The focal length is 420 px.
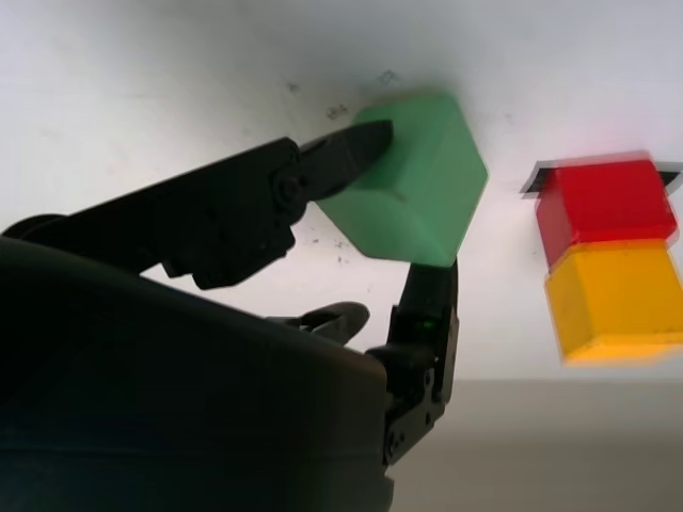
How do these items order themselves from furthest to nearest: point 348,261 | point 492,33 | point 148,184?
1. point 348,261
2. point 148,184
3. point 492,33

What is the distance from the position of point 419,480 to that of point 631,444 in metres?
0.402

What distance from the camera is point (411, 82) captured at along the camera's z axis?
0.182 meters

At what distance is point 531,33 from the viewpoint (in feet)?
0.527

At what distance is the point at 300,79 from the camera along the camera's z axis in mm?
180

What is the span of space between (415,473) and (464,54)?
771mm

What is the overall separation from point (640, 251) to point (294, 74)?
184 mm

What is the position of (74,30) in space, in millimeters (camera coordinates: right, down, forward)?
(-107, -87, 160)

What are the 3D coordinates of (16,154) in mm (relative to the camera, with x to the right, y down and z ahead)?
(-178, -55, 222)

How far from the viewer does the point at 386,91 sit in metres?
0.186

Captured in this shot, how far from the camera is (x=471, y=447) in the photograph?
78.3 centimetres

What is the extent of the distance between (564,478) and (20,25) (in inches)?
36.64

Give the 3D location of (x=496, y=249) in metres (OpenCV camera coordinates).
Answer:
(0.110, -0.006, 0.314)

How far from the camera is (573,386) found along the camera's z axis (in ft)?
2.605

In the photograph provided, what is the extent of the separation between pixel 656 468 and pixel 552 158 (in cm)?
83.4

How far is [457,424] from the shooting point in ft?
2.617

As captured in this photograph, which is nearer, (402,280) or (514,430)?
(402,280)

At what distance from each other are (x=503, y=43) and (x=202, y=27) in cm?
11.7

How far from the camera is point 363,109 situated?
0.636 feet

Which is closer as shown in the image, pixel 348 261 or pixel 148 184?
pixel 148 184

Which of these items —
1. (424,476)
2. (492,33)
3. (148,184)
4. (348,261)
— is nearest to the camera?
(492,33)

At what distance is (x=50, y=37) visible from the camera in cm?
16.3

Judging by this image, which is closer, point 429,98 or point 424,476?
point 429,98
